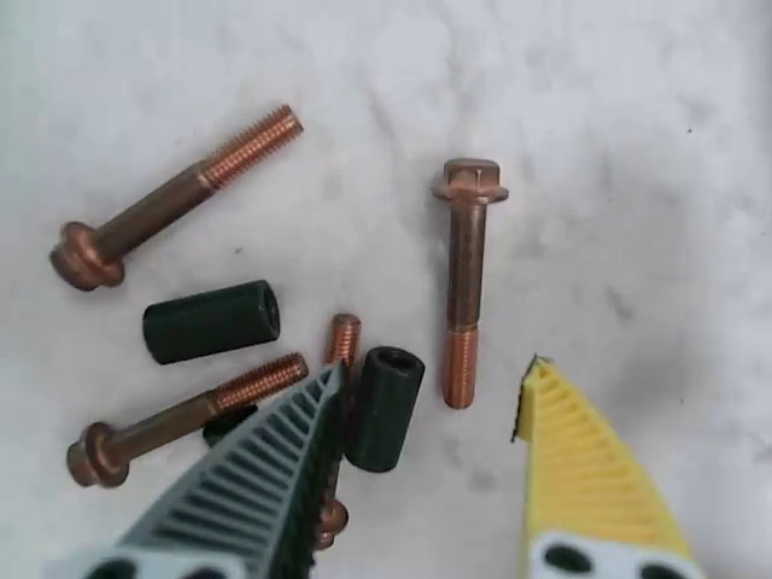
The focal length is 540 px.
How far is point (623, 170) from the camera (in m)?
0.16
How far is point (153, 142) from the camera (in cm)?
16.2
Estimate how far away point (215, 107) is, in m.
0.16
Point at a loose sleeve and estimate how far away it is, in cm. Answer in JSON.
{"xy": [384, 409], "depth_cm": 16.7}
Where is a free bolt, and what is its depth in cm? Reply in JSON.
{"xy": [465, 284], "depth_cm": 16.3}
